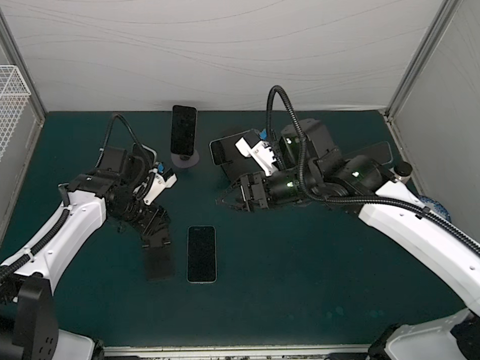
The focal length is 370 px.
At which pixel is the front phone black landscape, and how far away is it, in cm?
(204, 259), 90.0 cm
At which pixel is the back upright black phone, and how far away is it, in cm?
(183, 126), 105.5 cm
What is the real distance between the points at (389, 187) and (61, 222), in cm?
46.3
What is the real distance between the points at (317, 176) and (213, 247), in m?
0.445
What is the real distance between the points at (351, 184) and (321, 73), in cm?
73.9
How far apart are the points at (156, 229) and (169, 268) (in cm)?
16.1
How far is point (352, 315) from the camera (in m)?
0.835
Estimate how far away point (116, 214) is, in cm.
71.0
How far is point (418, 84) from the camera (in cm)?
115.5
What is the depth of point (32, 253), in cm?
46.3
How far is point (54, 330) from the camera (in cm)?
46.4
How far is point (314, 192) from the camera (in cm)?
56.0
